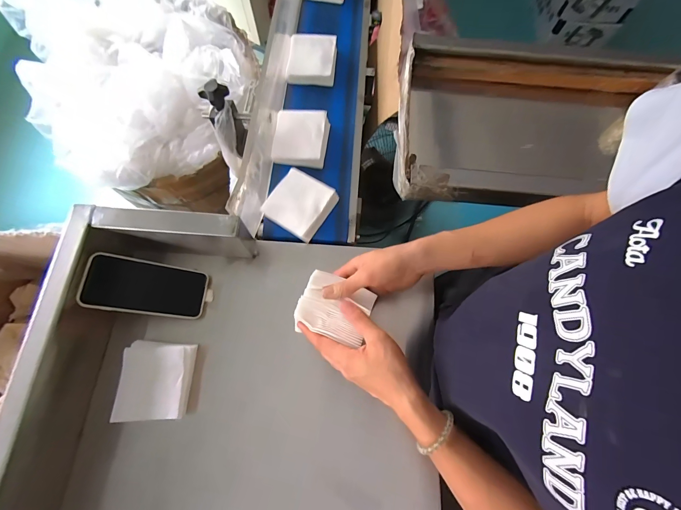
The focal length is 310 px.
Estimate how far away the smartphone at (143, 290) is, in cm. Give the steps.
Opposite edges: (82, 277), (207, 297)
Physical span across the view ≈ 18.7 cm
Apparent span = √((207 - 82)² + (297 - 277)²) = 127 px
Depth = focal length · physical span / apparent span = 310 · 18.7 / 127 = 45.6 cm
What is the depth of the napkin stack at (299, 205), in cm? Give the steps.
Opposite edges: (275, 186), (325, 219)
Physical span across the view ≈ 10.2 cm
Apparent span = √((325 - 275)² + (219 - 186)²) = 60 px
Depth = focal length · physical span / apparent span = 310 · 10.2 / 60 = 52.7 cm
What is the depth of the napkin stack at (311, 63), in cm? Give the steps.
Opposite edges: (311, 34), (311, 85)
Physical span across the view ≈ 10.4 cm
Apparent span = 85 - 34 = 51 px
Depth = focal length · physical span / apparent span = 310 · 10.4 / 51 = 63.2 cm
